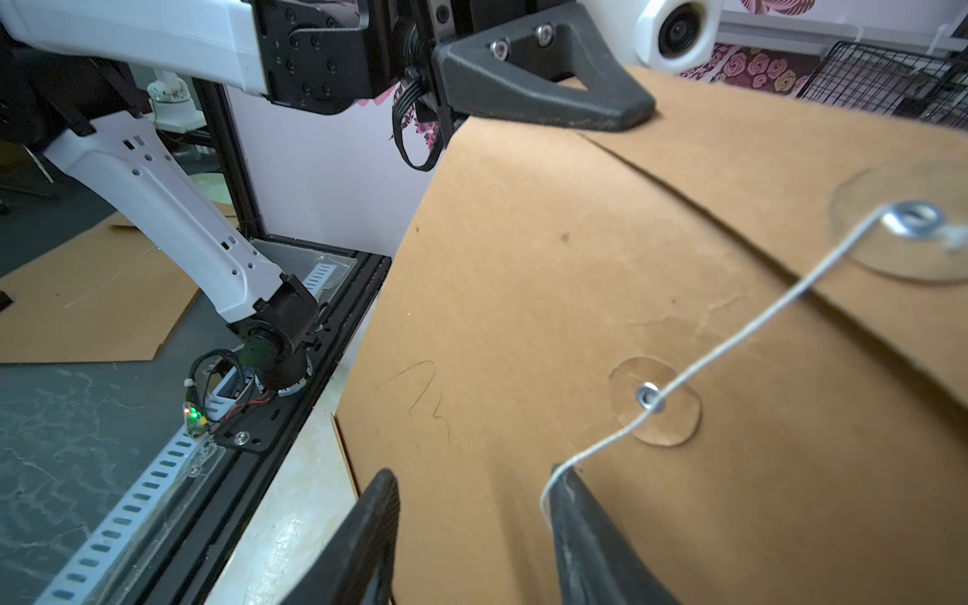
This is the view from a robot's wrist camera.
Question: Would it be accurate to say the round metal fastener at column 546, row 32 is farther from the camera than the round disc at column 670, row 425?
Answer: yes

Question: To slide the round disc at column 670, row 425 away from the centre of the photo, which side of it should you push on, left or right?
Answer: left

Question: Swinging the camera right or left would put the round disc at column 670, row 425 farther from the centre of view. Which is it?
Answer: left

